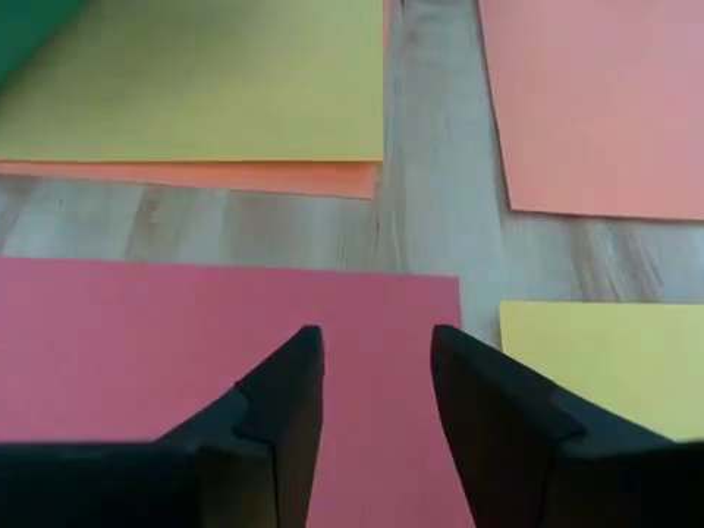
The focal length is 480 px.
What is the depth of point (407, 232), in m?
0.222
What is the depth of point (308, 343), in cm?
9.2
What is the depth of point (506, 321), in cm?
19.5
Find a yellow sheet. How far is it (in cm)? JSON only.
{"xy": [167, 79], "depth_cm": 28.4}
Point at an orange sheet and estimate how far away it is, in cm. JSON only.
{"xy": [650, 88], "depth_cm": 26.9}
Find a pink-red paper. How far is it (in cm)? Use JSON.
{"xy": [28, 349], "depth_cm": 19.3}
